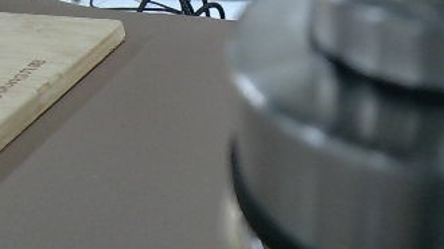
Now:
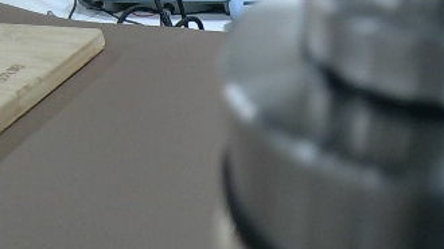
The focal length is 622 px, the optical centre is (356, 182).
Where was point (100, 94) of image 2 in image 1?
[120, 90]
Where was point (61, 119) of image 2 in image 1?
[81, 116]
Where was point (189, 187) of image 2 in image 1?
[207, 192]
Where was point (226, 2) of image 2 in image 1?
out of view
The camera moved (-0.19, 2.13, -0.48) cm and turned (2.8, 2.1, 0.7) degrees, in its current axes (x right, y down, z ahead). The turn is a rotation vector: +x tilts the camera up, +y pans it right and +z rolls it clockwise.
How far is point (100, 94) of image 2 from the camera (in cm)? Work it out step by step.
In image 1: (120, 90)
Lens distortion: small
With the camera's turn undone = (120, 90) rotated by (-2.8, -2.1, -0.7) degrees = (94, 123)
Shift in y = 123 - 94 = 29 px
Pixels from centre = 123 - 182 = -59 px
Depth = (focal length * move down - pixels from centre * move ahead) / shift = (622 * 2.13 - (-59) * (-0.48)) / 29 = (1324.86 - 28.32) / 29 = 1296.54 / 29 = 44.7 cm
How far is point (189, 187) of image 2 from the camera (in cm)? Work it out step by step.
In image 1: (207, 192)
Lens distortion: small
With the camera's turn undone = (207, 192) rotated by (-2.8, -2.1, -0.7) degrees = (183, 225)
Shift in y = 225 - 187 = 38 px
Pixels from centre = 225 - 182 = 43 px
Depth = (focal length * move down - pixels from centre * move ahead) / shift = (622 * 2.13 - 43 * (-0.48)) / 38 = (1324.86 - (-20.64)) / 38 = 1345.5 / 38 = 35.4 cm
